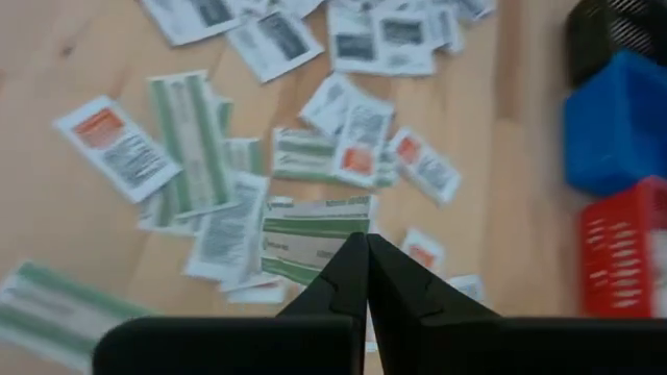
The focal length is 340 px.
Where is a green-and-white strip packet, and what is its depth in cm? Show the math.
Location: (181, 93)
Opposite edges: (167, 148), (223, 137)
Apparent span = sqrt((223 - 167)^2 + (148 - 137)^2) = 57 px
Physical span ≈ 3.3 cm
Depth = focal length * physical span / apparent span = 340 * 3.3 / 57 = 19.7 cm
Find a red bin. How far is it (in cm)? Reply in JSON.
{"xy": [623, 220], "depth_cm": 25.2}
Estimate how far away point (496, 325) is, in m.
0.036
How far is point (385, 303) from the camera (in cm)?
7.9
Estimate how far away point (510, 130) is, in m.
0.294
